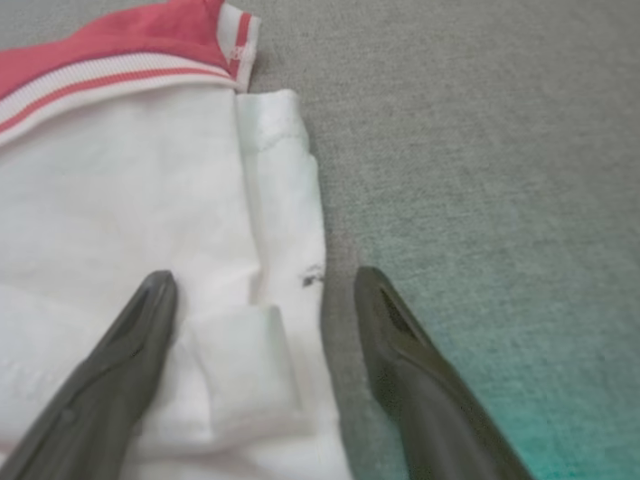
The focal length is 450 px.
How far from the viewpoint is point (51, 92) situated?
0.359ft

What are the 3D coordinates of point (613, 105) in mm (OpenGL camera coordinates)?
(83, 38, -137)

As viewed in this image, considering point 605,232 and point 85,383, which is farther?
point 605,232

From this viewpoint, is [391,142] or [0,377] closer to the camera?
[0,377]

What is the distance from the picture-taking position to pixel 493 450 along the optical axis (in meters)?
0.066

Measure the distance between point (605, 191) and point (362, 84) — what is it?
73 mm

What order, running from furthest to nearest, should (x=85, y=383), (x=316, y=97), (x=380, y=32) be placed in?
1. (x=380, y=32)
2. (x=316, y=97)
3. (x=85, y=383)

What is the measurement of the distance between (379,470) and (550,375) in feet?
0.124

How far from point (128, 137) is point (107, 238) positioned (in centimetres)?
2.8

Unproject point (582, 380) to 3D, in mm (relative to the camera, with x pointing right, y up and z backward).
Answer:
(49, -27, -90)

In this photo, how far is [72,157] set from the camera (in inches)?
4.21

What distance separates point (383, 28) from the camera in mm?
166

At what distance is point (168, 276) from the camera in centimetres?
9.5

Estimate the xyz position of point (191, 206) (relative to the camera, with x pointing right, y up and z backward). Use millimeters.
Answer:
(-32, 8, -107)

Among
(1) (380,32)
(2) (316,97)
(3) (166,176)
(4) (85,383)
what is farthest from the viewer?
(1) (380,32)

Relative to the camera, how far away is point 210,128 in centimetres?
11.6

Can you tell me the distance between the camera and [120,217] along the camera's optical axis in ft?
0.343

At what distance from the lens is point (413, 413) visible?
0.248 feet

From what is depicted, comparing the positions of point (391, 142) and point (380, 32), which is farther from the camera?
point (380, 32)

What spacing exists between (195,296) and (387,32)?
12.2 cm

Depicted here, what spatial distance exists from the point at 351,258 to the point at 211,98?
0.059m

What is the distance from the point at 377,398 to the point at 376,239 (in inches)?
1.47

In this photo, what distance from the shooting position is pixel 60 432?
0.198ft
